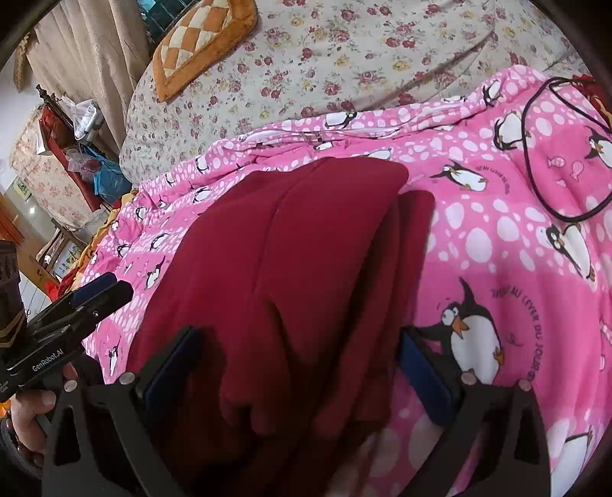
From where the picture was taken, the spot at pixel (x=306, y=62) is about 30.6 cm away.
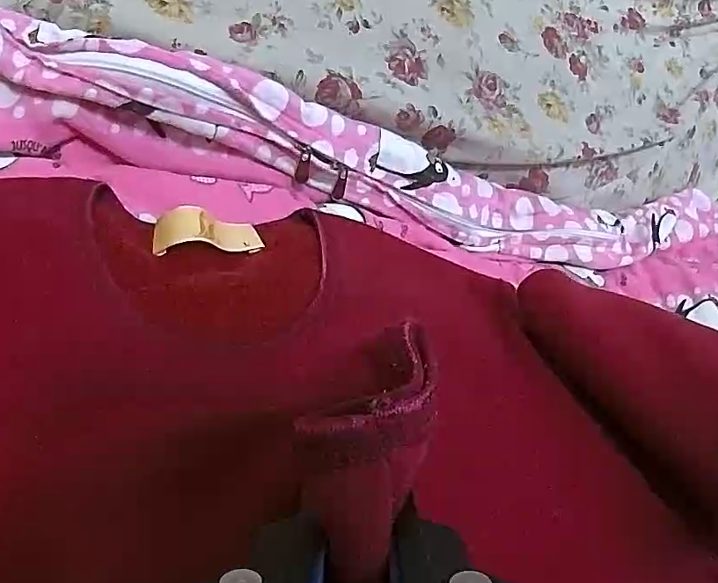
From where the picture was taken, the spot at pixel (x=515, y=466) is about 17.3 cm away.
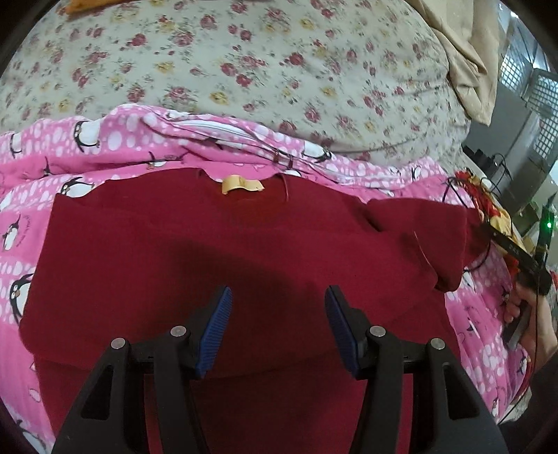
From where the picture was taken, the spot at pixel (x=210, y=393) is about 8.9 cm away.
